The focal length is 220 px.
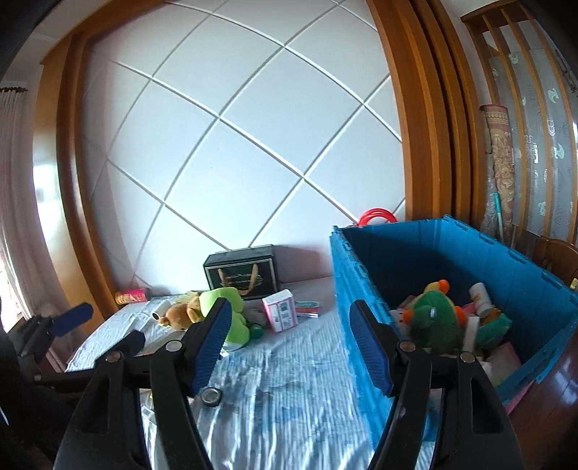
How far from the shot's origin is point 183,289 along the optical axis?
3.222ft

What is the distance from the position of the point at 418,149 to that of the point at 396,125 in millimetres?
161

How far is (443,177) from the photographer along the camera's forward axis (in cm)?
73.0

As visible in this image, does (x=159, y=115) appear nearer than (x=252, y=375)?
No

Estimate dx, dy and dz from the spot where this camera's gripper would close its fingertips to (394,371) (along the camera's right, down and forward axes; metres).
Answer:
(0.038, 0.011, -0.063)

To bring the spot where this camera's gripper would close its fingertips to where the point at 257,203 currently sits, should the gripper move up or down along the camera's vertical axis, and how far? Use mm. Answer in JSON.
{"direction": "up", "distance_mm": 201}

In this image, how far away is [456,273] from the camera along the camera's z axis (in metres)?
0.53

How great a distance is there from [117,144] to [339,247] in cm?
104.6

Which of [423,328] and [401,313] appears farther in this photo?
[401,313]

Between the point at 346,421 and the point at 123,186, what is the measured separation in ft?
3.88

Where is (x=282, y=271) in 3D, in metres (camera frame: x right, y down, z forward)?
(-0.028, 0.119, 0.981)

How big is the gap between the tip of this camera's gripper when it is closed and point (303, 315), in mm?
639

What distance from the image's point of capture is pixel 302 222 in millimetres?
916

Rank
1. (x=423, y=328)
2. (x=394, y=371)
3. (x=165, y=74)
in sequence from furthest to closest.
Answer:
(x=165, y=74), (x=423, y=328), (x=394, y=371)

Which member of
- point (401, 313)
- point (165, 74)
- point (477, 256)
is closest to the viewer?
point (401, 313)

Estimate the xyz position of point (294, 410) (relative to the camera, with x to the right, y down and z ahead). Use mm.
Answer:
(14, 376, 402)

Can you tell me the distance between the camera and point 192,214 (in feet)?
2.85

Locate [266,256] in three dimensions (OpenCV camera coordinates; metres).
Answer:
(-0.081, 0.043, 0.821)

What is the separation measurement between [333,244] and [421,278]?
35.8cm

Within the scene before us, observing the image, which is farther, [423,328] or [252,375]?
[252,375]

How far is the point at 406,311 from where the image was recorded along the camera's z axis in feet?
1.02

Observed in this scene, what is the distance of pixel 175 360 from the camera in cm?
6.7

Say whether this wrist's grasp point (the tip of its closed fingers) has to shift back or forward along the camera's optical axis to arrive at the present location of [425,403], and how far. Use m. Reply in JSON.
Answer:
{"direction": "back", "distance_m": 0.083}

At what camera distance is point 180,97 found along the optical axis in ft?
2.28

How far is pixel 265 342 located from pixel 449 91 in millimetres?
1245

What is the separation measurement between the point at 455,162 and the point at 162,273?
1462 mm

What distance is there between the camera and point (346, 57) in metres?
0.68
